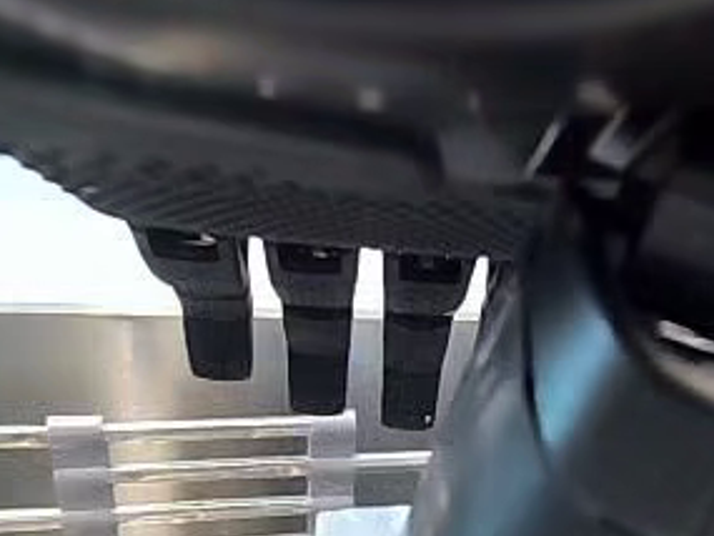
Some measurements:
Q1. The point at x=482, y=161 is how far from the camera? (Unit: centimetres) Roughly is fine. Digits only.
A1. 6

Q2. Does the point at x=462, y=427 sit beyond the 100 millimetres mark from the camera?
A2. No

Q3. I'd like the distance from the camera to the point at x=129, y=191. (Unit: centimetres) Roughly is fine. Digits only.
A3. 7

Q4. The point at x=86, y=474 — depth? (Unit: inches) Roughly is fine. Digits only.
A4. 9

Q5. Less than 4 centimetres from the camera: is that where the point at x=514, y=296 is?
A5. No

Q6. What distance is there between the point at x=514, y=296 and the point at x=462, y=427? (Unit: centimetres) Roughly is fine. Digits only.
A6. 1

